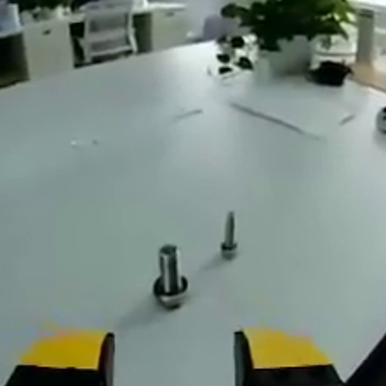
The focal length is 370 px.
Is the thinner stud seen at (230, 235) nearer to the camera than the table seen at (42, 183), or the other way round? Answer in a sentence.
The table seen at (42, 183) and the thinner stud seen at (230, 235) differ in depth, and the closer of them is the thinner stud.
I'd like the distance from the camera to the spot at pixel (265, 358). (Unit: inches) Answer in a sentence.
The spot at pixel (265, 358) has a depth from the camera of 3.4 inches.
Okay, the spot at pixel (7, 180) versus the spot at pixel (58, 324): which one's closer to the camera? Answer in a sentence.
Out of the spot at pixel (7, 180) and the spot at pixel (58, 324), closest to the camera is the spot at pixel (58, 324).
